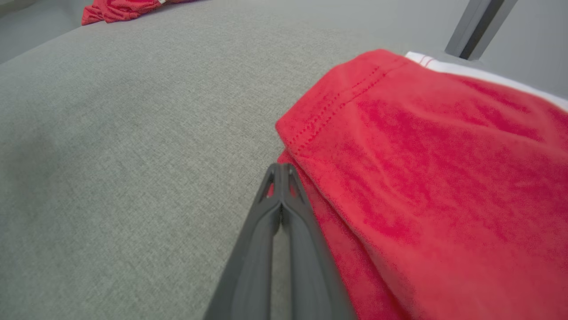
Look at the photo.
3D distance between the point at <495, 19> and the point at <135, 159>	628 millimeters
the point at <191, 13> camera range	344 millimeters
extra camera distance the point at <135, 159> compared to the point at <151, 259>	39 millimeters
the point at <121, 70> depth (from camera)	230 millimeters
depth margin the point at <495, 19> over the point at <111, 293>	288 millimeters
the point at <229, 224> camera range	121 millimeters
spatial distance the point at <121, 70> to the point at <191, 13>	180 millimeters
